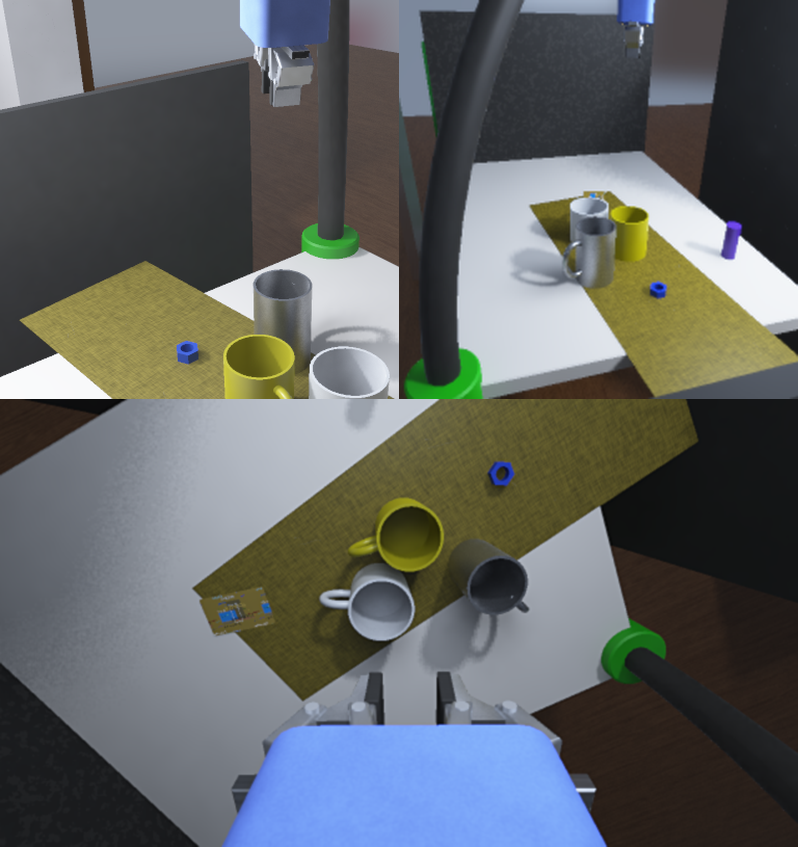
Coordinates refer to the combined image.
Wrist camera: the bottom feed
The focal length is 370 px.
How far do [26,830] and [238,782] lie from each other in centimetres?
57.3

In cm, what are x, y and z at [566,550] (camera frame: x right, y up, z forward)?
(22.8, 9.9, 50.6)

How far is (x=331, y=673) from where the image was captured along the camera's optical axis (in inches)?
21.59

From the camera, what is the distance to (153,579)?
1.563 feet

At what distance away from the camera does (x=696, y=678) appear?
160.9cm

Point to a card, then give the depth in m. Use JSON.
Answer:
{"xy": [238, 611], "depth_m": 0.500}

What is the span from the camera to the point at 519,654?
563mm

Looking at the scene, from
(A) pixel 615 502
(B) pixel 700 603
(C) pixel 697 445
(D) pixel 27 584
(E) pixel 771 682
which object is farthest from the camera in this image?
(E) pixel 771 682

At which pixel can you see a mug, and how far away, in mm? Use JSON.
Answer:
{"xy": [404, 536], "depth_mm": 477}

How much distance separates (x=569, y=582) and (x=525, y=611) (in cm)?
13.2

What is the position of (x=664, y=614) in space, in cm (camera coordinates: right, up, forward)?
(105.3, 3.2, 147.7)

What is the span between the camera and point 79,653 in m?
0.506

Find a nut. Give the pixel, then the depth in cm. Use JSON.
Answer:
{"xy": [507, 472], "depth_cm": 45.2}

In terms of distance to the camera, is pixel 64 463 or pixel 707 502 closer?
pixel 64 463

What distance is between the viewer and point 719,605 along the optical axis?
4.862 feet

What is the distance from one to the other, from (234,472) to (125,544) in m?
0.166

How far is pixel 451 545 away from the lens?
490 mm

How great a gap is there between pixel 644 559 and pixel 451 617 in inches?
47.76

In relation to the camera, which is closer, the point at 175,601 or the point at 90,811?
the point at 175,601

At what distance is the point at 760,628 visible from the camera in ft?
5.045
